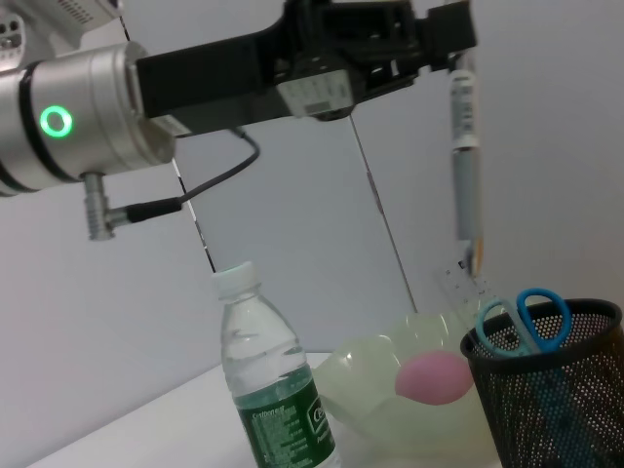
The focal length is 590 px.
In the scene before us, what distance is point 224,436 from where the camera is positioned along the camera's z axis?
61.9cm

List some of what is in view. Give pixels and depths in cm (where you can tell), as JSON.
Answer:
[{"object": "pale green fruit plate", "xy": [374, 390], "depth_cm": 55.0}, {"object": "peach", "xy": [438, 376], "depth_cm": 45.8}, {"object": "clear ruler", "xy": [457, 286]}]

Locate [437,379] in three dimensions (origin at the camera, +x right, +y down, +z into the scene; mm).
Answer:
(91, 112, 458)

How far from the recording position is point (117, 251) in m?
0.867

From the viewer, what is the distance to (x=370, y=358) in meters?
0.574

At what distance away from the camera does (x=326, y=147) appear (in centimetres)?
67.8

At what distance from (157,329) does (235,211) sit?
0.701 feet

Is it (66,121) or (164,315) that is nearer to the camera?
(66,121)

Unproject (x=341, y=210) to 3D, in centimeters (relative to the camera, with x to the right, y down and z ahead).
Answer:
(2.7, -3.0, 69.0)

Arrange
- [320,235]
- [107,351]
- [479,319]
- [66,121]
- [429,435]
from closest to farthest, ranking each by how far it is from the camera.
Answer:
[66,121] < [479,319] < [429,435] < [320,235] < [107,351]

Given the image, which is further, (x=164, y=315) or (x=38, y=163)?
(x=164, y=315)

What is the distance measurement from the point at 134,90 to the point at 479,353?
0.765ft

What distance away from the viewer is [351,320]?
737 millimetres

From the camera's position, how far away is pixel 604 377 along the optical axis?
28.3cm

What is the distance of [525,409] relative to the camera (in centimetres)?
29.3

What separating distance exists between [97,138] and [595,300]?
0.276m

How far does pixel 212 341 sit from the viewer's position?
93.3cm

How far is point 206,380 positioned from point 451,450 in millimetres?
515
